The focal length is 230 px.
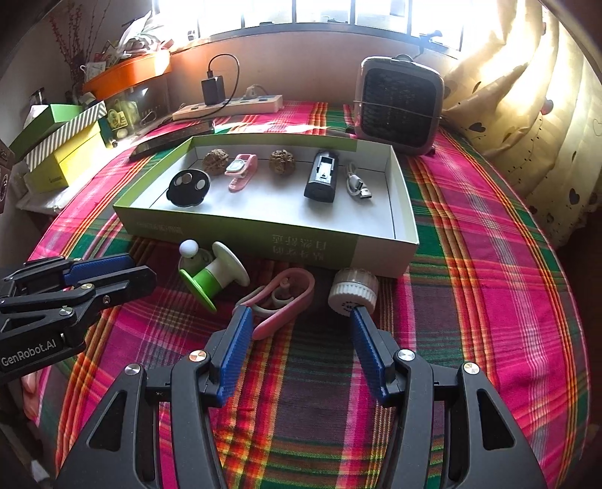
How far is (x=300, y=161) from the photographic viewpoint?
0.808 feet

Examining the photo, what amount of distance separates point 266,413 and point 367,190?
19.1 centimetres

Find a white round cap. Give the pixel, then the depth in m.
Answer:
(351, 289), 0.116 m

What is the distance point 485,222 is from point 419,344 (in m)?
0.17

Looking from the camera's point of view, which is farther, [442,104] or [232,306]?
[442,104]

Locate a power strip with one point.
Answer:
[229, 105]

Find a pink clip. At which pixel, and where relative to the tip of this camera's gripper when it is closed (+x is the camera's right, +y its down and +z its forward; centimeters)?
(289,301), offset (-0.6, -0.9, 0.0)

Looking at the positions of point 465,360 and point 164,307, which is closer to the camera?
point 465,360

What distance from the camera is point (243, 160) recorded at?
21.1 cm

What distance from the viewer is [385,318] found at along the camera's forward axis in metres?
0.13

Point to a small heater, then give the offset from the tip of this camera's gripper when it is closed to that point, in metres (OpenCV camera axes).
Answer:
[398,101], offset (0.123, -0.225, 0.096)

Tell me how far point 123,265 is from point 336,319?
15.2 cm

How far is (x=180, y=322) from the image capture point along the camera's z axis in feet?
0.42

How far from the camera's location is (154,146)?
301mm

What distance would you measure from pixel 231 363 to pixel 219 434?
0.06m

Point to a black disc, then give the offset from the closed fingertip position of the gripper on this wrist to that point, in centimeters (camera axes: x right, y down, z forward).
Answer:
[187,186], offset (-10.6, -9.9, 6.6)

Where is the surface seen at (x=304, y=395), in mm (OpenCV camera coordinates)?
(3, 74, 104)

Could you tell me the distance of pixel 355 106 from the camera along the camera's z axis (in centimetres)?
26.6

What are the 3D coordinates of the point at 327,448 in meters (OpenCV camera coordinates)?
(0.014, 0.098, 0.084)

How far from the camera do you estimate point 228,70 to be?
0.46m

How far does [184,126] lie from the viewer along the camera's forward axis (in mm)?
399

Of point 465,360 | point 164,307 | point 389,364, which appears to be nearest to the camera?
point 389,364

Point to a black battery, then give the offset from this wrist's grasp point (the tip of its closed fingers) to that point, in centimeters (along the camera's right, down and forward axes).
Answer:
(322, 176), offset (1.9, -10.1, 6.2)
